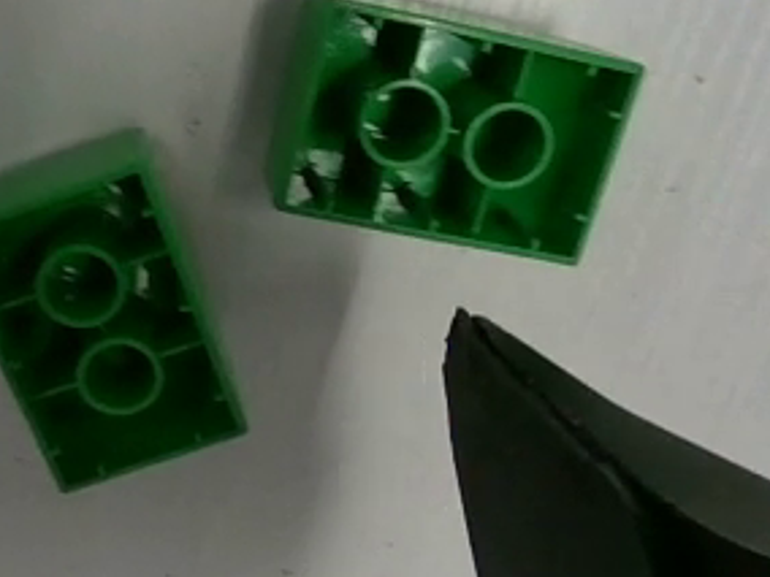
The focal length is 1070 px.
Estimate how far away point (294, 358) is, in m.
0.19
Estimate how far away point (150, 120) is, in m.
0.17
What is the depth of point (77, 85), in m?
0.17
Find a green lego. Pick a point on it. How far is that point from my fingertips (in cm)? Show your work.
Where the fingertips would meet: pixel (186, 337), depth ≈ 14.9 cm
Green lego: pixel (63, 245), depth ≈ 15.5 cm
Ahead = object depth - fingertip depth = 15.5 - 14.9 = 0.6 cm
Right of the fingertips ≈ -1.8 cm
Down from the fingertips ≈ -1.3 cm
Straight-line distance = sqrt(ahead^2 + right^2 + down^2) = sqrt(0.6^2 + (-1.8)^2 + (-1.3)^2) = 2.3 cm
